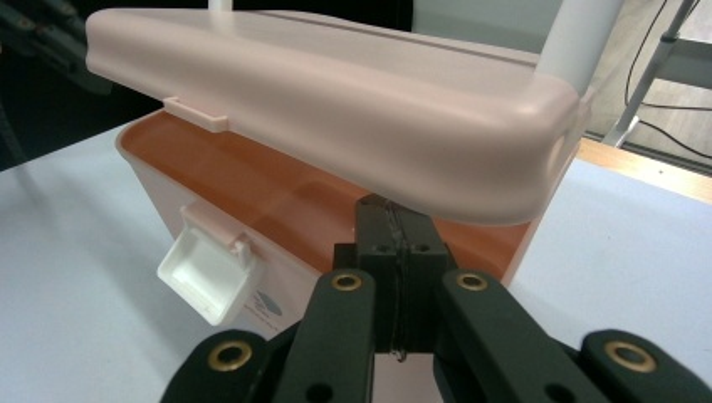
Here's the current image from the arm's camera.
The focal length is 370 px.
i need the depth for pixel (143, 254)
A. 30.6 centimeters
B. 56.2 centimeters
A. 30.6 centimeters
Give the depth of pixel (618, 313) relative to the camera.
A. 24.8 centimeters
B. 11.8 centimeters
A. 24.8 centimeters
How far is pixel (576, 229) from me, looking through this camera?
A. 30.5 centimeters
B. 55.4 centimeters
A. 30.5 centimeters
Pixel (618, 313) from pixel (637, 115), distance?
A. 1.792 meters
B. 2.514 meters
A. 1.792 meters
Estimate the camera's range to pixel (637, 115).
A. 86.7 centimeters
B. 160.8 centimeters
B. 160.8 centimeters
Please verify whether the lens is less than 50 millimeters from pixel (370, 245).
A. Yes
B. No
B. No
